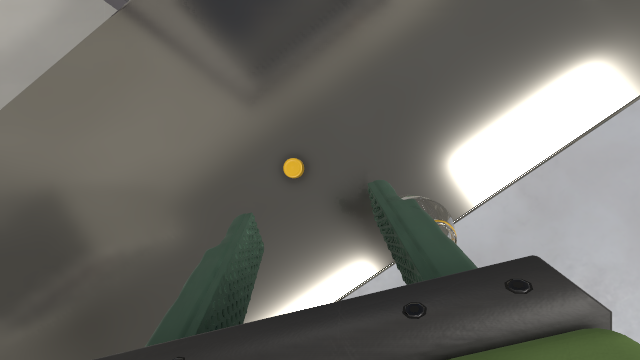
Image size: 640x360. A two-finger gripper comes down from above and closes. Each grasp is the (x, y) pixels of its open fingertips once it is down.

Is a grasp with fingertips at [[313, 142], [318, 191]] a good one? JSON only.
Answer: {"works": false, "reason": "misses"}

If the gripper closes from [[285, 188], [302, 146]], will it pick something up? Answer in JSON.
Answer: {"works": true}

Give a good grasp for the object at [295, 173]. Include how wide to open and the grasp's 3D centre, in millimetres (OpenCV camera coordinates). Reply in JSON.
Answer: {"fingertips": [[290, 184], [298, 152]], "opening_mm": 52, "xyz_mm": [-40, -18, 504]}

